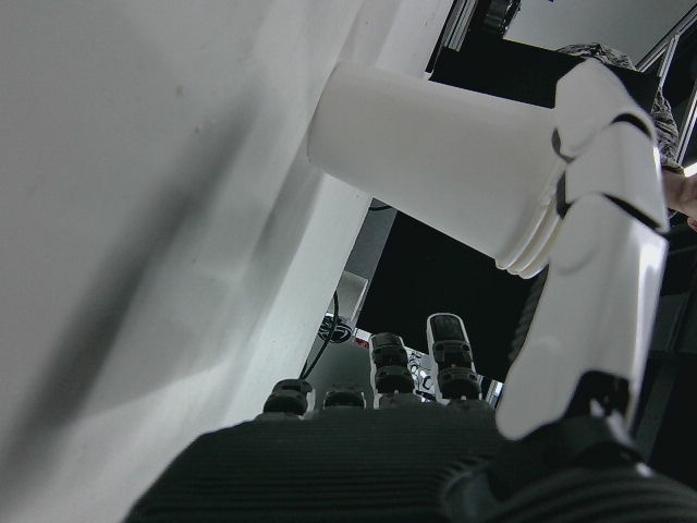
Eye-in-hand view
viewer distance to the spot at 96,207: 10 centimeters
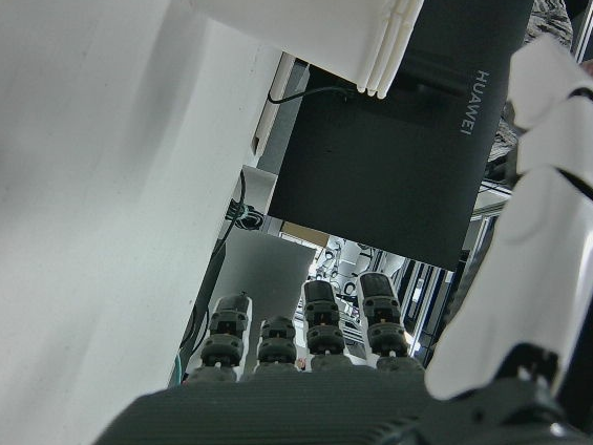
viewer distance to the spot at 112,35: 20 centimeters
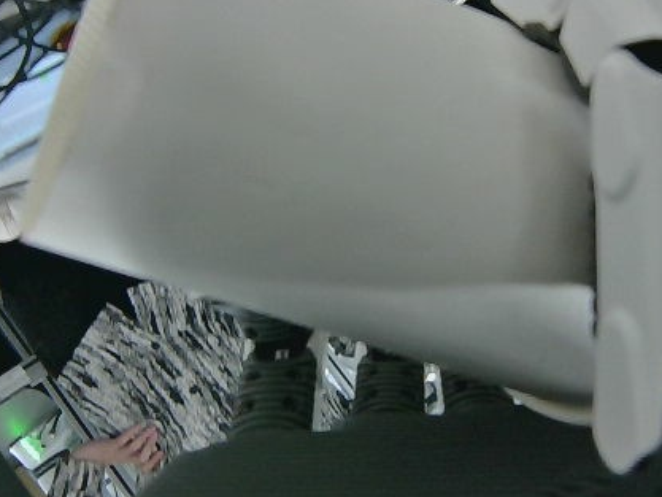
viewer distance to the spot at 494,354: 11 centimeters
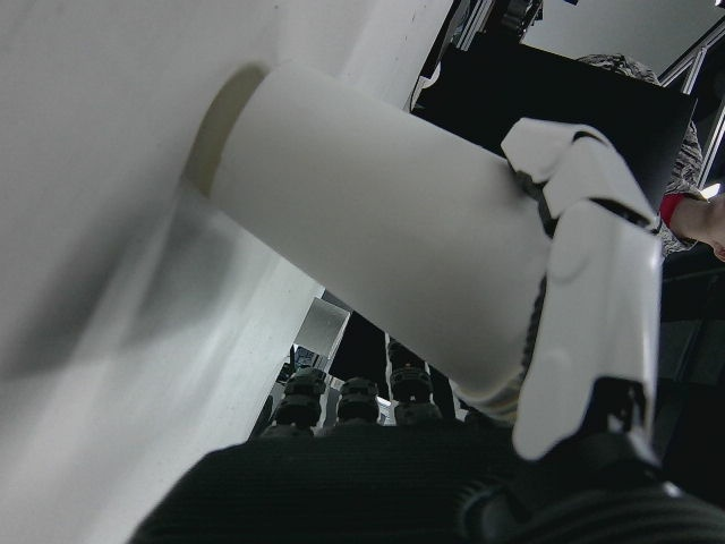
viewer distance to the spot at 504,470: 8 centimeters
